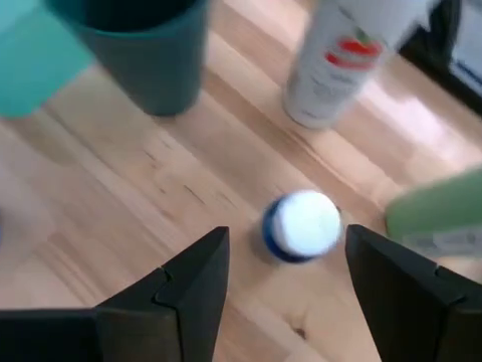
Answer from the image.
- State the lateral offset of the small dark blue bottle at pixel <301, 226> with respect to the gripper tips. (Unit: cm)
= 0.6 right
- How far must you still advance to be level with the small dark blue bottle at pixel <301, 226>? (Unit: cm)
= 2.4
